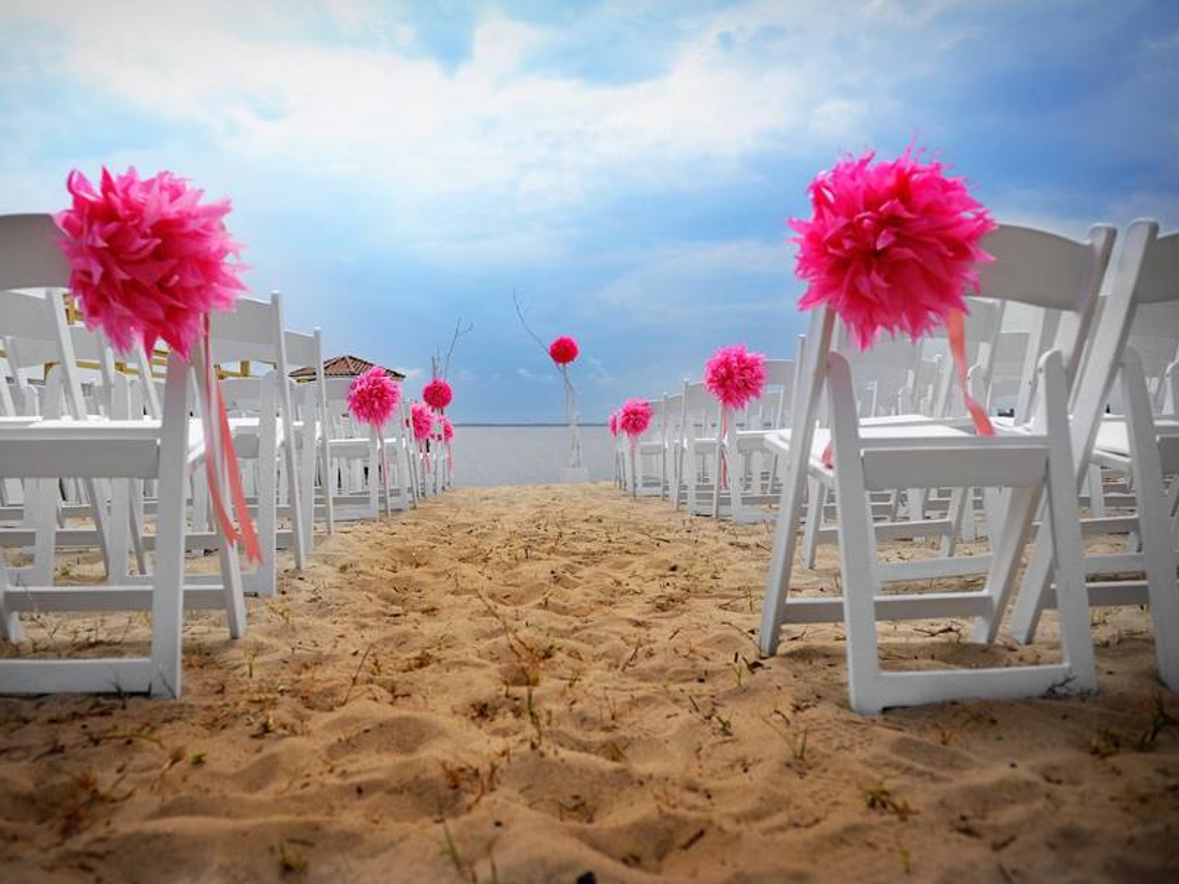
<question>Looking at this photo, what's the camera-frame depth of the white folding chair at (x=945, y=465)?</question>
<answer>The white folding chair at (x=945, y=465) sits about 140 centimeters away.</answer>
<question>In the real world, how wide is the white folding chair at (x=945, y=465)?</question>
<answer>Probably around 49 centimeters.</answer>
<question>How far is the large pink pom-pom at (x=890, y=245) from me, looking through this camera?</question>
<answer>Around 130 centimeters.</answer>
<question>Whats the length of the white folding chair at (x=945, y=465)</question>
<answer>81 centimeters, roughly.</answer>
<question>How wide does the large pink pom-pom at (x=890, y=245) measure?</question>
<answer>Somewhere near 30 centimeters.</answer>
